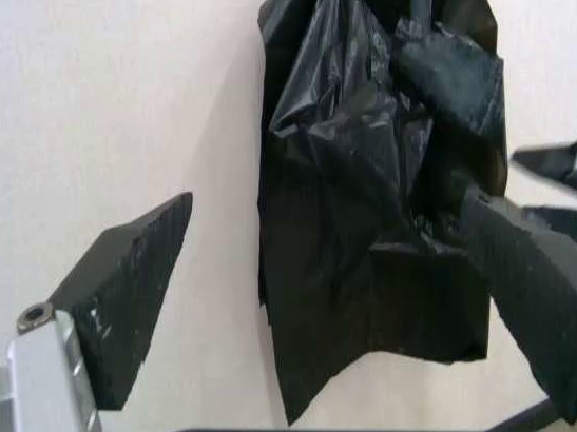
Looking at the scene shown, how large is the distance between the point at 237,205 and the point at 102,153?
0.156m

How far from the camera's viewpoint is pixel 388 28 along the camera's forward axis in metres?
0.377

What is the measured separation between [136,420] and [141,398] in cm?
2.5

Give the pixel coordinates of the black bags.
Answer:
[373, 183]

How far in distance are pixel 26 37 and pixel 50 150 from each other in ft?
0.267

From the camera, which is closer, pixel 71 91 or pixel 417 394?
pixel 71 91

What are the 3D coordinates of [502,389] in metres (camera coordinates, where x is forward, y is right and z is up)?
(0.700, 0.446, -0.271)

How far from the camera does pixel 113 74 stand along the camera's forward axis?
1.160ft

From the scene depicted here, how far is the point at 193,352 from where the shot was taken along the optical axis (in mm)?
455

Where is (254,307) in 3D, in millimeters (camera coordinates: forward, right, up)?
(472, -46, -94)

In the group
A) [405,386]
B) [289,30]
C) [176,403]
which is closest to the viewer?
[289,30]

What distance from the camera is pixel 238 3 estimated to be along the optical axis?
1.239ft

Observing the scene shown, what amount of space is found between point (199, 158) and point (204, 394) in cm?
24.5

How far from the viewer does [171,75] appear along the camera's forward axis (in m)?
0.372

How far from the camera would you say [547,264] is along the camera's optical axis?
0.083 meters

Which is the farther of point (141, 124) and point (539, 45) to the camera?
point (539, 45)

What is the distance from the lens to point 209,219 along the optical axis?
1.390ft

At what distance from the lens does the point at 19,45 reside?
1.058 ft
